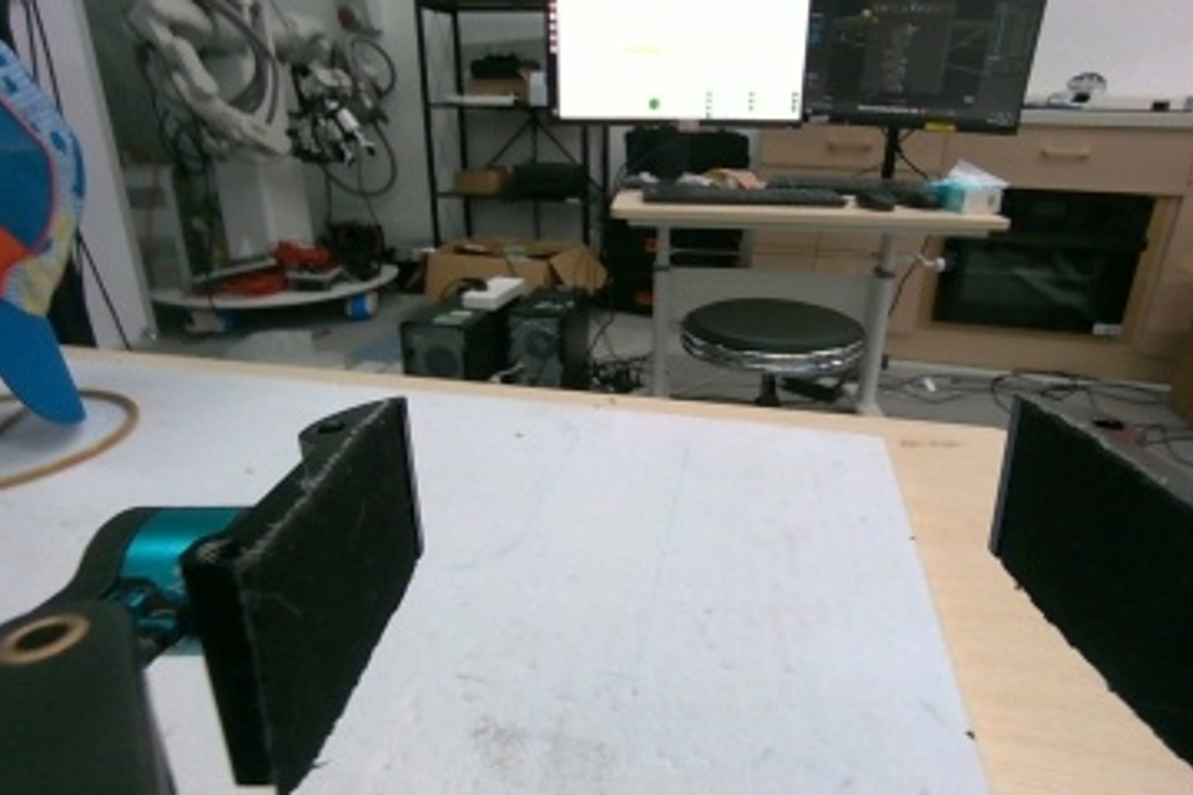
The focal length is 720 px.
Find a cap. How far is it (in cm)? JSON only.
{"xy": [1, 144], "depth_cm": 36.5}
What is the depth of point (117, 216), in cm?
218.7
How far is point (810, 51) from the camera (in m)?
1.673
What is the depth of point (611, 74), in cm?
172.9
